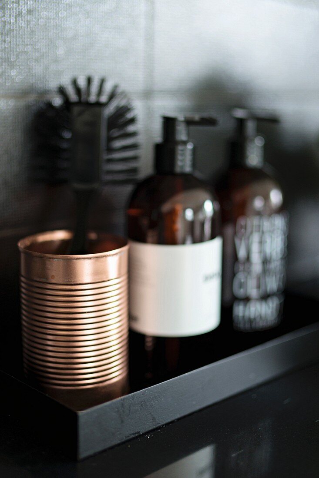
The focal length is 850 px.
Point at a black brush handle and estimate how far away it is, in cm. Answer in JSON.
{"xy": [85, 165], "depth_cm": 62.9}
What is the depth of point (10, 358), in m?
0.646
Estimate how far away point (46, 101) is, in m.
0.654
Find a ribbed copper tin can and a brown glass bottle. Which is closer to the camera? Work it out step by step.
Ribbed copper tin can: at (75, 316), depth ≈ 57.1 cm
Brown glass bottle: at (169, 227), depth ≈ 63.0 cm
Compare the depths: 57.1 < 63.0
Answer: ribbed copper tin can
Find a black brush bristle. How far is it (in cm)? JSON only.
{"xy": [62, 133], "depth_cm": 65.8}
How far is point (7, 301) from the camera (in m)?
0.669
